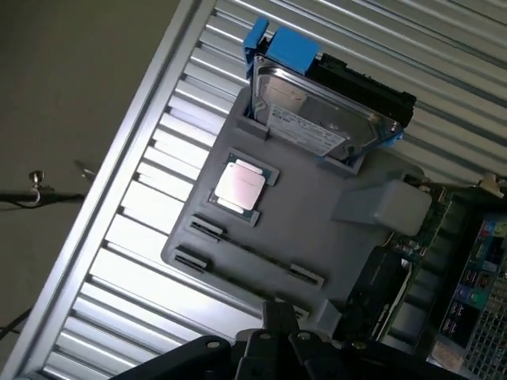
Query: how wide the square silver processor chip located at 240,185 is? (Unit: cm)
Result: 4.3 cm
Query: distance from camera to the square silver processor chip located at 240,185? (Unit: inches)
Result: 12.4 in
